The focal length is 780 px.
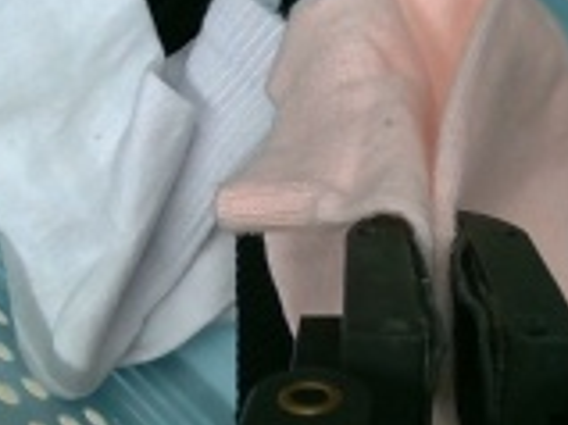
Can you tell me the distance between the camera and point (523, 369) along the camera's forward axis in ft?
0.242

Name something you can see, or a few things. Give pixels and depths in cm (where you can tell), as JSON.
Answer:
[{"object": "pink sock", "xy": [466, 123]}, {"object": "white sock", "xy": [51, 137], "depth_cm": 24.7}]

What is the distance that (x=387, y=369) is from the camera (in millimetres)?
77

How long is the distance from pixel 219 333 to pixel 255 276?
3.3cm

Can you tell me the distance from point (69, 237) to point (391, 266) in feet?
0.527

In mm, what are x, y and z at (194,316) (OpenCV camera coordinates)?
(-26, 32, 240)

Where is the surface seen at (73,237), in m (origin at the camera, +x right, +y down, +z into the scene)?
(-0.060, 0.007, 0.232)

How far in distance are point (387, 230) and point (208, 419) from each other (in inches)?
6.46

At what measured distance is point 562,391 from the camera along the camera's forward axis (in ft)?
0.241

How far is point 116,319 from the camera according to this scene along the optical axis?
231 mm

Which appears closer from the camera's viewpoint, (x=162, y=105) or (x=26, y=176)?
(x=162, y=105)

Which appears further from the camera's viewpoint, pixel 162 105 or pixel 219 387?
pixel 219 387

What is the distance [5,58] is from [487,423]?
0.767 feet

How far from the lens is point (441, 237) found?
10.5 cm

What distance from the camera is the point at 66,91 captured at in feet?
0.827

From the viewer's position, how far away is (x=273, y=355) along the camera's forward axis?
22.1 centimetres

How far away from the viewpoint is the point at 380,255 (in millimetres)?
93
